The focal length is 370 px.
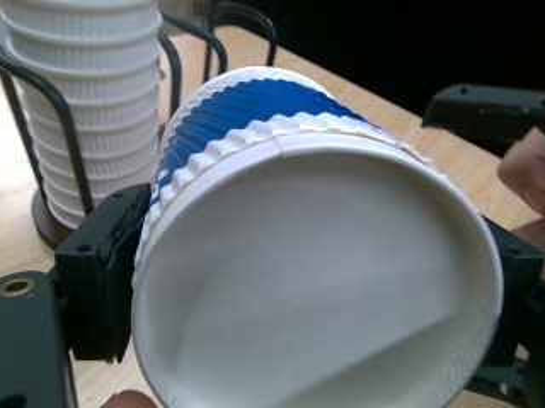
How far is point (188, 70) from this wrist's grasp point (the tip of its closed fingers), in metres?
0.428

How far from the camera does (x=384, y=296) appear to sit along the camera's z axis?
0.075 m

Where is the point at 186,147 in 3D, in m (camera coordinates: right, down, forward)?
(-0.019, -0.013, 0.080)

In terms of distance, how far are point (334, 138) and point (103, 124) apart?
0.167m

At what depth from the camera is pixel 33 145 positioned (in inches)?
9.04

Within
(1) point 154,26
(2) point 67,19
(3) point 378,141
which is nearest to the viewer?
(3) point 378,141

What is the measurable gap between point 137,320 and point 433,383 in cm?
6.2

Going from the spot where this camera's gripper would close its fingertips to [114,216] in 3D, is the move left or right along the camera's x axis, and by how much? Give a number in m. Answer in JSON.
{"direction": "left", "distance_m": 0.034}

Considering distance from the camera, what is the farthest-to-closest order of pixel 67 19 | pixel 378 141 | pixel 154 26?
pixel 154 26
pixel 67 19
pixel 378 141

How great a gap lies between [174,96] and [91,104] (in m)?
0.057

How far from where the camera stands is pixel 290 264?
71mm

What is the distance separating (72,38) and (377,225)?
16.1 cm

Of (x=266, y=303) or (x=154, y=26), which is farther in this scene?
(x=154, y=26)

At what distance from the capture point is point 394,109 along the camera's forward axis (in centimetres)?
52.7

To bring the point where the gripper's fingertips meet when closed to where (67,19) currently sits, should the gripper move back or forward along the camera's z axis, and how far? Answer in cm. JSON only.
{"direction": "forward", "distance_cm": 4.0}

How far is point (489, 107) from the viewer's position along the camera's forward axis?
0.148 meters

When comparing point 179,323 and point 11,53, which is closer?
point 179,323

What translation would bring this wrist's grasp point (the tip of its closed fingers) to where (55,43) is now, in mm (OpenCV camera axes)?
(-97, -81, 45)

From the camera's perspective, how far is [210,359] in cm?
7.5

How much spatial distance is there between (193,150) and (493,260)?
2.40 inches

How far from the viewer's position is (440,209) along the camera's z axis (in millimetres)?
71

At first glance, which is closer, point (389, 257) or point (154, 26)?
point (389, 257)

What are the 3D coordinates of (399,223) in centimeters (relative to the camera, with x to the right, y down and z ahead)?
(2.3, 0.4, 7.1)

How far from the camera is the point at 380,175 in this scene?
0.068 meters

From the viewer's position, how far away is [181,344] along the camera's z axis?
74mm

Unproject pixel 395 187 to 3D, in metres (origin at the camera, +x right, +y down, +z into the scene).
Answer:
(0.022, -0.003, 0.069)

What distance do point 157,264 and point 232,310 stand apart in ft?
0.057
